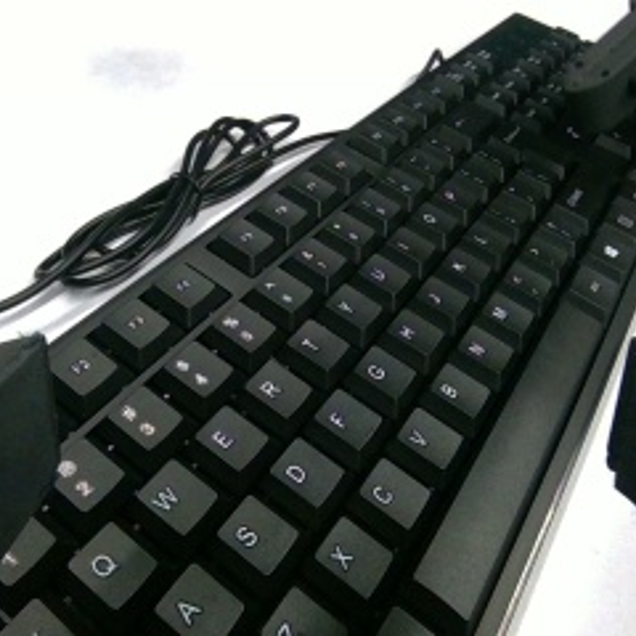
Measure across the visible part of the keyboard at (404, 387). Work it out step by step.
True span ≈ 13.3 cm
Edge pixels: (135, 282), (574, 454)
Span in pixels = √((574 − 135)² + (454 − 282)²) = 471 px
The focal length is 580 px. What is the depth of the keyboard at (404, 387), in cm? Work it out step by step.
Distance from the camera = focal length × true span ÷ span in pixels = 580 × 13.3 ÷ 471 = 16.4 cm
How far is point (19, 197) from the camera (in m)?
0.215
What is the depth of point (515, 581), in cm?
13.2
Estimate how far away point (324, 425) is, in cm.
14.5
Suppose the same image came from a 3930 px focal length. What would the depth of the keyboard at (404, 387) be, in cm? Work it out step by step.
Distance from the camera = focal length × true span ÷ span in pixels = 3930 × 13.3 ÷ 471 = 111.0 cm
